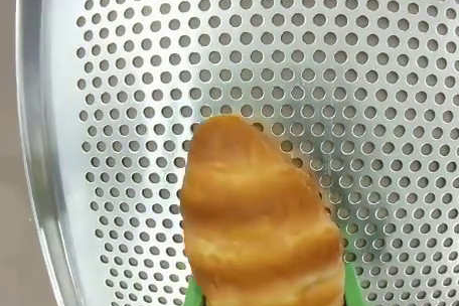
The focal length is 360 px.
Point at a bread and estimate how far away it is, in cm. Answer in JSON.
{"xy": [264, 248], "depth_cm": 10.5}
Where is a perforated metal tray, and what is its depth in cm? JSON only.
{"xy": [418, 64], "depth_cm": 13.2}
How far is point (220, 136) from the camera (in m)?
0.111
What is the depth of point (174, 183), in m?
0.151
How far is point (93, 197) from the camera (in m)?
0.155
